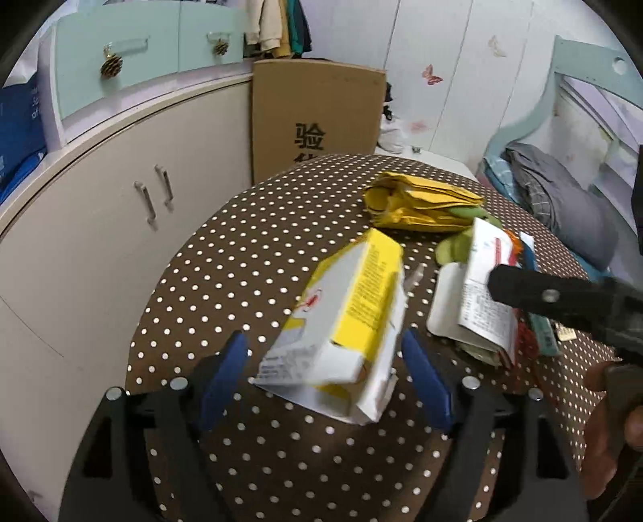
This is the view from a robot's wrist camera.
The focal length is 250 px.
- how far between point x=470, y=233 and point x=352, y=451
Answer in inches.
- Approx. 7 inches
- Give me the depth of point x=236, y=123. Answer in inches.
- Approx. 27 inches
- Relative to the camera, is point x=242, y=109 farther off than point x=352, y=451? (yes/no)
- Yes
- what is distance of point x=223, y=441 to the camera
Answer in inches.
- Approx. 4 inches
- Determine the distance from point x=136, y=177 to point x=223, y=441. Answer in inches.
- Approx. 19 inches
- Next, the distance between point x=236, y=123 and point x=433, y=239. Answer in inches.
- Approx. 30 inches
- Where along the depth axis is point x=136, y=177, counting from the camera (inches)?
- Approx. 14 inches
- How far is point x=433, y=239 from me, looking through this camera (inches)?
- Approx. 8 inches
